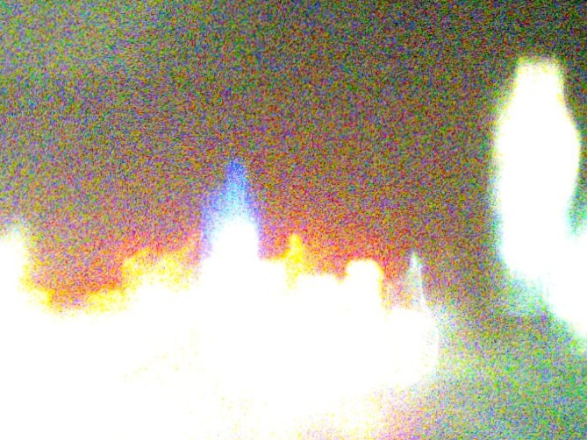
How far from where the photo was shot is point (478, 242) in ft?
136

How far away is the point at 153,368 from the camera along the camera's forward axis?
104 feet

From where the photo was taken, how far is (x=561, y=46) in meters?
41.4

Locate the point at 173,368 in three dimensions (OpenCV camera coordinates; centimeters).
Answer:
(-127, 156, 3182)

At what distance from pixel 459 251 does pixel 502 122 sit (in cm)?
186

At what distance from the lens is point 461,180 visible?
1632 inches

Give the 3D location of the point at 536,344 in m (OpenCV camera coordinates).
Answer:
(3.15, 1.60, 38.89)

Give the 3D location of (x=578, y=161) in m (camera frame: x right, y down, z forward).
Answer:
(3.93, -0.81, 41.33)

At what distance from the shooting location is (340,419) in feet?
125

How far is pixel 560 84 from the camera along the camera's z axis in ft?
136

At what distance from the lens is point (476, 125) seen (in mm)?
41503

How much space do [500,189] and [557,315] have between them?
124 inches

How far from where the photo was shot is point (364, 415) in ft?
125

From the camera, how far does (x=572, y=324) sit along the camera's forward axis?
128 feet
